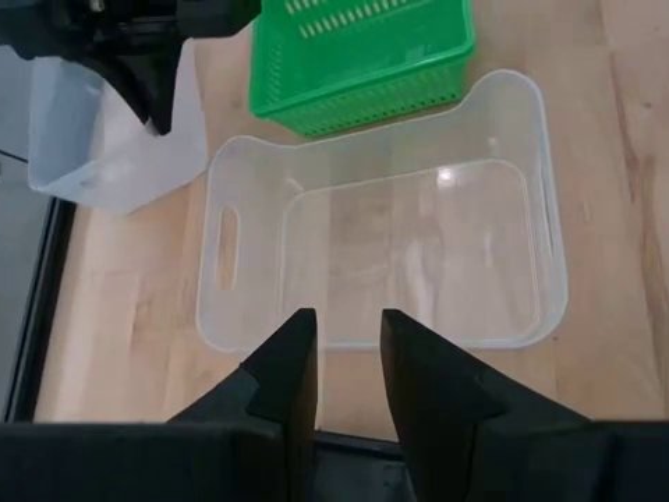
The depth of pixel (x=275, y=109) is 30.5 cm.
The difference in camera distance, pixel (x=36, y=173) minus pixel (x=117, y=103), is -10.8 cm.
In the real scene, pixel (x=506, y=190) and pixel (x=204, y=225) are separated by 24.4 cm, point to point.
